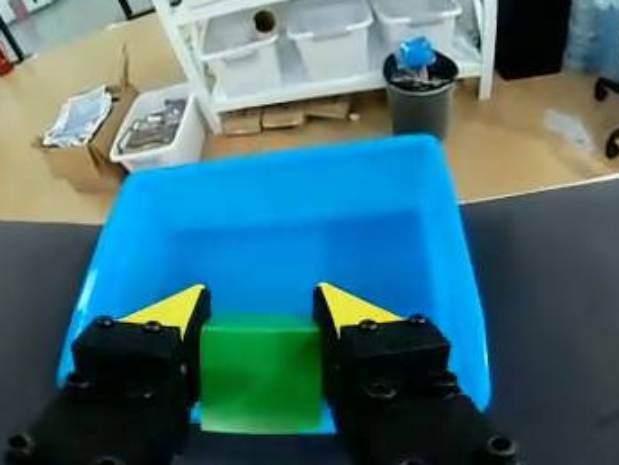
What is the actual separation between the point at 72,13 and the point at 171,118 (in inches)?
99.52

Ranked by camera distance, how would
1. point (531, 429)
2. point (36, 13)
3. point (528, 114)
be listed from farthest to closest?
1. point (36, 13)
2. point (528, 114)
3. point (531, 429)

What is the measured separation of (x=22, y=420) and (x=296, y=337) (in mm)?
302

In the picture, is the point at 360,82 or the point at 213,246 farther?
the point at 360,82

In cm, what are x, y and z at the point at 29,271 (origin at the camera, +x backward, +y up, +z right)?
(-32.2, -5.7, -28.8)

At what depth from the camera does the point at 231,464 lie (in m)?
0.204

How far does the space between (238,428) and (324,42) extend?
1286mm

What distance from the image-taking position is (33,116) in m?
2.056

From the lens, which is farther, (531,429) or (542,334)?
(542,334)

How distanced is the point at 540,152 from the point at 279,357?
135.8cm

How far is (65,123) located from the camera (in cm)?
137.0

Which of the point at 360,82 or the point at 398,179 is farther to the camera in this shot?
the point at 360,82

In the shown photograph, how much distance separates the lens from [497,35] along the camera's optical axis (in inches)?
49.39

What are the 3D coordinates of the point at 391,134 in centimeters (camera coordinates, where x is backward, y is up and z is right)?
(-133.1, 34.7, 30.1)

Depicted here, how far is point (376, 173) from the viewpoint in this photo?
0.247 meters

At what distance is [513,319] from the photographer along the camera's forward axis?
22.0 centimetres

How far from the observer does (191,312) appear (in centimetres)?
9.7

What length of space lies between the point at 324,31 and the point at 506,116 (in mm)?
755

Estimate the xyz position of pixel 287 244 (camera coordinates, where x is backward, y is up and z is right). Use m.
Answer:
(-0.284, -0.009, -0.017)

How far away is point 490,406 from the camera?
194 millimetres

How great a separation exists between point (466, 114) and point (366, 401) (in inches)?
56.91

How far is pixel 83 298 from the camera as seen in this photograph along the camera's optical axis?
0.687ft

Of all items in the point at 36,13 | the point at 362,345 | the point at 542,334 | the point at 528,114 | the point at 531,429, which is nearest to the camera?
the point at 362,345
